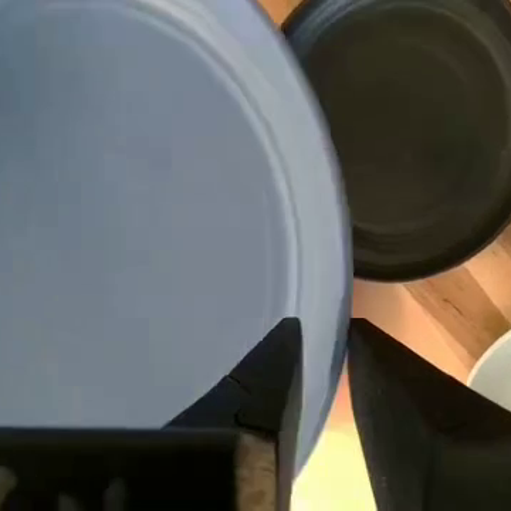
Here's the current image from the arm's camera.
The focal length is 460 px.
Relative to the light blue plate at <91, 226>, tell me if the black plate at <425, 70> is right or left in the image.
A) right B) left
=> A)
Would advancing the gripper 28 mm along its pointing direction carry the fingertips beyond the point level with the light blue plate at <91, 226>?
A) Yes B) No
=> B)
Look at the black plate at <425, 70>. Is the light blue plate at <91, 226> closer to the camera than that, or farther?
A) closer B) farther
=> A)
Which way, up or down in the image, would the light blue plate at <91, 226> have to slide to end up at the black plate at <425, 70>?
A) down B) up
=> B)
